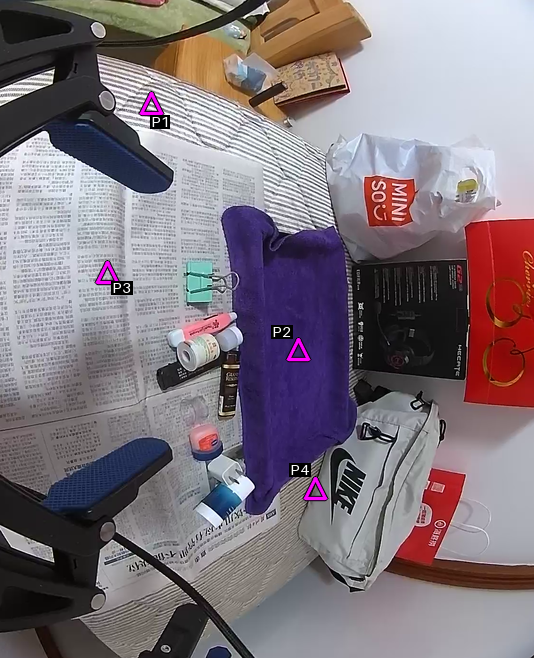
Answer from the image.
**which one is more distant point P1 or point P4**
Point P4.

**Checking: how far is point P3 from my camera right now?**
22.2 cm.

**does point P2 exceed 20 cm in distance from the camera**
Yes.

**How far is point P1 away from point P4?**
64.3 cm.

